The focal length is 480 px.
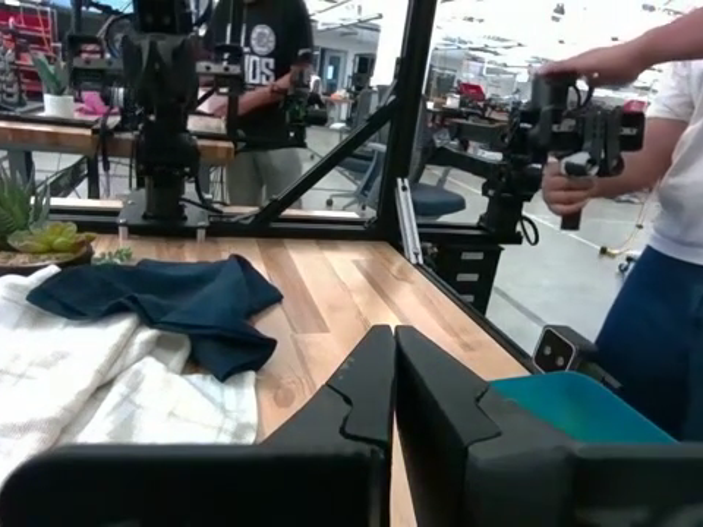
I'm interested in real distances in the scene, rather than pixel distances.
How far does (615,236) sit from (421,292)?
178.47 inches

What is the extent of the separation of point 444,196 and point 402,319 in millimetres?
2460

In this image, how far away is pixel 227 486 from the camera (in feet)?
0.117

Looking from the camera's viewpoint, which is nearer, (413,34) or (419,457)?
(419,457)

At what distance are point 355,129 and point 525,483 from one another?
0.751 m

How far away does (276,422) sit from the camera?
0.363 metres

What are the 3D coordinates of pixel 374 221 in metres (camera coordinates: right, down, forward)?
(0.040, -0.073, 0.830)

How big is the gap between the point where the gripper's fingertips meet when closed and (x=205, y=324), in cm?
33.6

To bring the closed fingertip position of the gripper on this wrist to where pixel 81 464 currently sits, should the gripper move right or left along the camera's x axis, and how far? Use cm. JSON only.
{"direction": "left", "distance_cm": 3.1}

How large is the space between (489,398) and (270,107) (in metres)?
1.878

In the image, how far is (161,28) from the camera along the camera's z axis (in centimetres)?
54.7

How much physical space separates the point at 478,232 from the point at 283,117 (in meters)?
1.183

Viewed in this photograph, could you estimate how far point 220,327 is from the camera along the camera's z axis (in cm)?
41.6

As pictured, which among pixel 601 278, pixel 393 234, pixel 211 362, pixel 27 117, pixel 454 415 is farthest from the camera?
pixel 601 278

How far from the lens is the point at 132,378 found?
36.6 cm

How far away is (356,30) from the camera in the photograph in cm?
421.3

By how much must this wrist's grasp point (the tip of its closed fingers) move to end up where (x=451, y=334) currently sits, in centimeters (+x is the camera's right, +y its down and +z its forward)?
(10.2, 6.0, 42.5)

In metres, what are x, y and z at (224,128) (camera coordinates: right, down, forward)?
(-0.455, -0.487, 1.713)

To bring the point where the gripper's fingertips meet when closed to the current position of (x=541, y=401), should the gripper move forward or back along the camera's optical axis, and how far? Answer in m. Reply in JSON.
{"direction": "forward", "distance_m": 0.238}

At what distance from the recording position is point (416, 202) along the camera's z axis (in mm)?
2715

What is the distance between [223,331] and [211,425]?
95 millimetres

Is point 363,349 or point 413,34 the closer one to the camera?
point 363,349

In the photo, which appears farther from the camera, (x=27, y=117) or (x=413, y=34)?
(x=27, y=117)

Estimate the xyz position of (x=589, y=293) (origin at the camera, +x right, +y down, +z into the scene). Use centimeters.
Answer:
(167.0, 21.1, 329.2)

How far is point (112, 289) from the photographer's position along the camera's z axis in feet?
1.481

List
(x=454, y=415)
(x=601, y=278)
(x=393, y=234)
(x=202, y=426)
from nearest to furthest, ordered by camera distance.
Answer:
(x=454, y=415) < (x=202, y=426) < (x=393, y=234) < (x=601, y=278)

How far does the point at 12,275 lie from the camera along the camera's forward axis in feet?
1.375
